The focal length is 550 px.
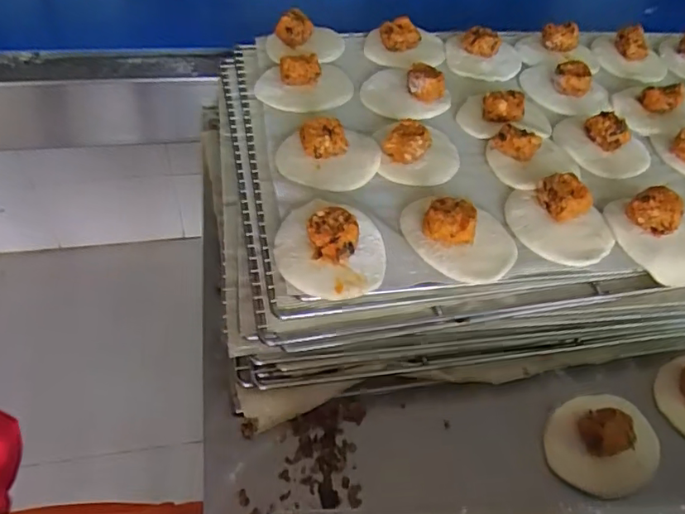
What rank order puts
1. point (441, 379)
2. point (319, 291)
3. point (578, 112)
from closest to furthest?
point (319, 291) < point (441, 379) < point (578, 112)

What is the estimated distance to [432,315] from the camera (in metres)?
0.46

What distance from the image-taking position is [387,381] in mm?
478

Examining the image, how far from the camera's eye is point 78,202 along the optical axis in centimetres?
145.5

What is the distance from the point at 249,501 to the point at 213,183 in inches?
13.12

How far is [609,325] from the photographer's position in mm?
502

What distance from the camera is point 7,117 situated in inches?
28.55

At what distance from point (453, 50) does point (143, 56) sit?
16.19 inches

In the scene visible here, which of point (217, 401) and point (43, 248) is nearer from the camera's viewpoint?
point (217, 401)

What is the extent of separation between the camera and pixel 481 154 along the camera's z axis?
559mm

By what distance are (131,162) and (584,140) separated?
3.660ft

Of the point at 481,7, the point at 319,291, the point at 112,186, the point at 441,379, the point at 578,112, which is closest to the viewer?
the point at 319,291

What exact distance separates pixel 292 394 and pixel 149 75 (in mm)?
475

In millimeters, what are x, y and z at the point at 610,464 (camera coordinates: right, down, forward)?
(225, 175, 470)

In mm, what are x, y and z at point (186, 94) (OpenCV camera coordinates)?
(-208, -216, 728)

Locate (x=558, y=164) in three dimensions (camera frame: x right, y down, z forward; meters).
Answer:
(0.212, -0.092, 0.547)

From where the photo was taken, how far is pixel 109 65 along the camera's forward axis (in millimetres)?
717

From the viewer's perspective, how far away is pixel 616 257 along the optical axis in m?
0.48

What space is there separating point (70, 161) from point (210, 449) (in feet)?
3.72

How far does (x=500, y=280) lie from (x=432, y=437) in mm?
151

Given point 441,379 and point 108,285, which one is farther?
point 108,285

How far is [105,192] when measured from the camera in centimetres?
144.4

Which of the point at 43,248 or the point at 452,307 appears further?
the point at 43,248
